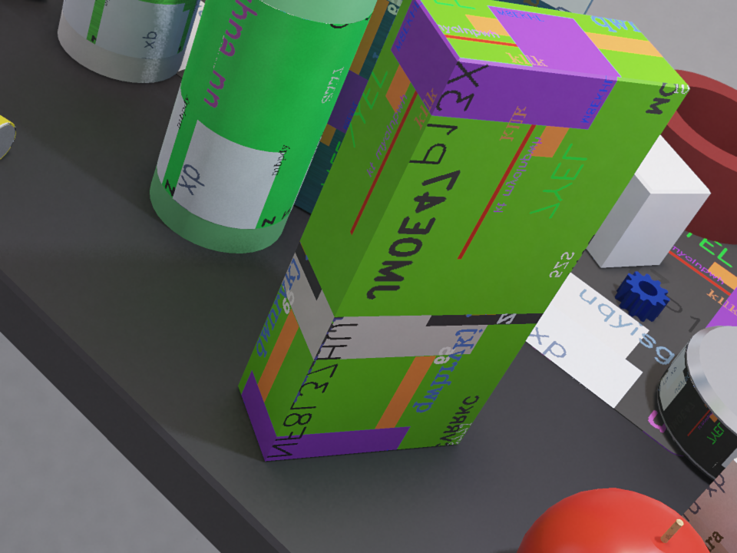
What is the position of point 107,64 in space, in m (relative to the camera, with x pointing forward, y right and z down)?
(0.548, -0.131, -0.107)

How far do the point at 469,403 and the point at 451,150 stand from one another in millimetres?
141

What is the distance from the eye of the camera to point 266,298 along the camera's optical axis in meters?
0.476

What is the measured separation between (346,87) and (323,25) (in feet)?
0.233

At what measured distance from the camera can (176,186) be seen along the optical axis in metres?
0.474

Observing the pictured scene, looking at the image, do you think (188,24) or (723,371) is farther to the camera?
(188,24)

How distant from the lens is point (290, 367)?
1.279 ft

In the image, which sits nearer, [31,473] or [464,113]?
[464,113]

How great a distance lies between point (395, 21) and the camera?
32.7cm

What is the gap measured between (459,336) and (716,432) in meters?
0.154

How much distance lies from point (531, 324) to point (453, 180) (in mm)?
94

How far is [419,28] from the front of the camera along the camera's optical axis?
12.41 inches

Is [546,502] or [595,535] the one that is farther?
[546,502]

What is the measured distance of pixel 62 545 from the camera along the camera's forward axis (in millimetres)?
1298

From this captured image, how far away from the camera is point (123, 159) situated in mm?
510

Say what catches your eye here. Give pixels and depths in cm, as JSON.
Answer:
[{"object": "gear", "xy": [642, 296], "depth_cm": 55.9}]

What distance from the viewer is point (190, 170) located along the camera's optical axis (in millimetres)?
465

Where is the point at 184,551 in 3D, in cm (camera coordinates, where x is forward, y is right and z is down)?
(135.2, -22.8, 34.1)
